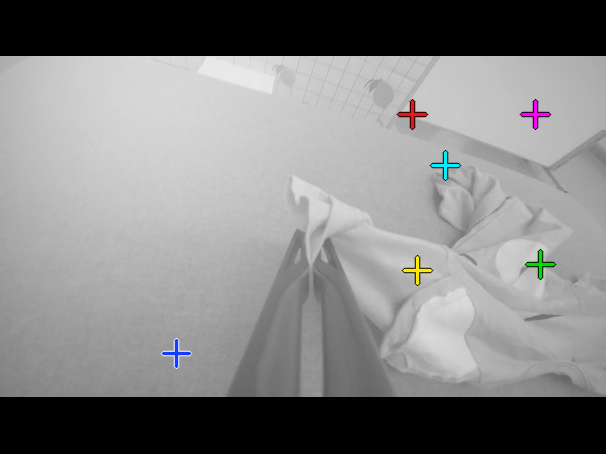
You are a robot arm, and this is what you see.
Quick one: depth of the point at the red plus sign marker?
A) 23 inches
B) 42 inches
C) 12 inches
B) 42 inches
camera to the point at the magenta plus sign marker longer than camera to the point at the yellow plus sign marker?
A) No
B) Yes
B) Yes
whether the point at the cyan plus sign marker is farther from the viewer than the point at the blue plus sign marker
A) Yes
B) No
A) Yes
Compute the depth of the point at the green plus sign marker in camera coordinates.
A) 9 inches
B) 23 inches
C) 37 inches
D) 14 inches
A) 9 inches
